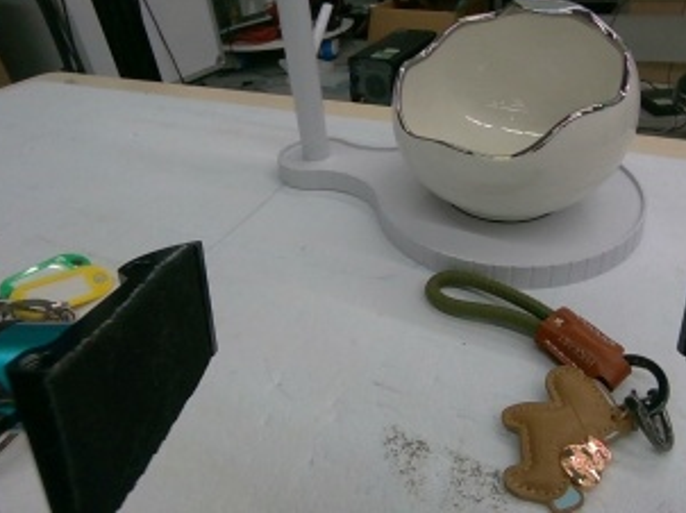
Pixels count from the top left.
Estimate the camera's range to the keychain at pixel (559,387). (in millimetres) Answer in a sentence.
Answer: That's 200 millimeters.
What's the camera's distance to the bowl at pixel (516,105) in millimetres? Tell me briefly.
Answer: Depth: 327 millimeters.
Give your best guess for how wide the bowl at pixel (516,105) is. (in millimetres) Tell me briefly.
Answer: Roughly 126 millimeters.
